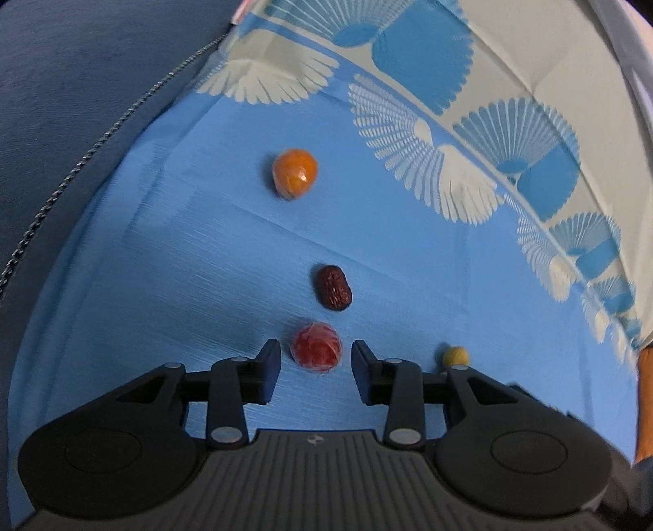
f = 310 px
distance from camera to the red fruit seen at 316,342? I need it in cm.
18.8 cm
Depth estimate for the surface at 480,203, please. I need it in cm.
38.0 cm
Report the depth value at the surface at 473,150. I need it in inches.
15.4 in
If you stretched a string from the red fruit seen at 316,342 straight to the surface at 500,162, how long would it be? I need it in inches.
16.5 in
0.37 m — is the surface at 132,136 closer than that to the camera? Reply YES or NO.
YES
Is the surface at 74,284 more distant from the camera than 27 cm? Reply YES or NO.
NO
